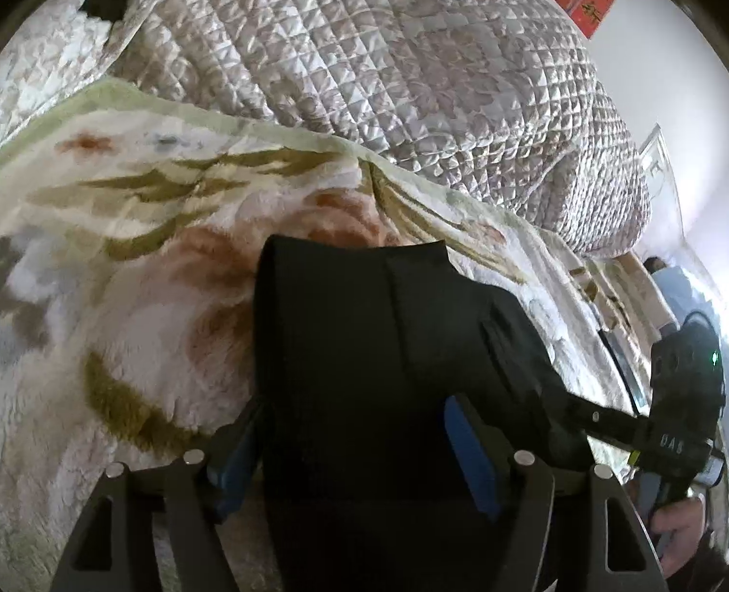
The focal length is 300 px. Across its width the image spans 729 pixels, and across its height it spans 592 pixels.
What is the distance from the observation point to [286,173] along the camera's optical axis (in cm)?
24.9

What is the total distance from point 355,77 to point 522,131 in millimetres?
294

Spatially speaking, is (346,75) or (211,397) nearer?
(211,397)

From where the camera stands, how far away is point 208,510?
0.049 metres

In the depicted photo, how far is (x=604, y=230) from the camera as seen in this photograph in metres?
0.706

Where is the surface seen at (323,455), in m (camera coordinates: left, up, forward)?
(0.013, -0.052, 0.087)

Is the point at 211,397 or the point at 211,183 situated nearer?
the point at 211,397

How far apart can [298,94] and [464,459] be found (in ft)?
1.419

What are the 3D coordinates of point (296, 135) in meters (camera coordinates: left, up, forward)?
(0.083, 0.203, 0.327)

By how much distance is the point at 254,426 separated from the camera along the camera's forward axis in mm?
84

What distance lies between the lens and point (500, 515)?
0.054 meters

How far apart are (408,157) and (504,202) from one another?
0.847 ft

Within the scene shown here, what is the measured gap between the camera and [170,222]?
0.506 ft

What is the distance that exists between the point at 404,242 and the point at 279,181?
0.390ft

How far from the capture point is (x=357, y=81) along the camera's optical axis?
1.139ft

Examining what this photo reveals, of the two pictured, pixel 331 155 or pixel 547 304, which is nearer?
pixel 331 155

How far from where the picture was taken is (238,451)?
70 mm

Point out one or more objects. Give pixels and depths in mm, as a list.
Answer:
- floral fleece blanket (121, 284): 111 mm
